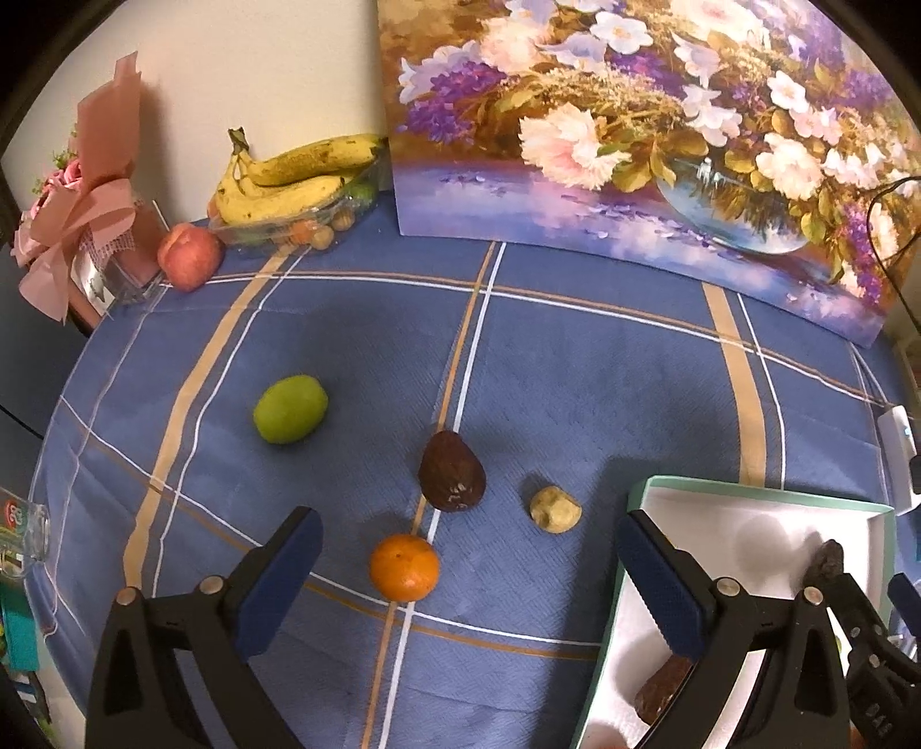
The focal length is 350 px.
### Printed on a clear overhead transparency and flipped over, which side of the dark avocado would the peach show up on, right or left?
right

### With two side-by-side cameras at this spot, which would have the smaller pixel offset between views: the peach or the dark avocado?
the peach

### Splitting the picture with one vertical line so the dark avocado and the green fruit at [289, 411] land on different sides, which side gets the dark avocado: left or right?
right

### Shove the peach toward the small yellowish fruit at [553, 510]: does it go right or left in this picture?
right

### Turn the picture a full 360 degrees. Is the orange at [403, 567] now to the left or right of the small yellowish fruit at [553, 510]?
left

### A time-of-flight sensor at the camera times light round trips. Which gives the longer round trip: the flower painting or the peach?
the peach

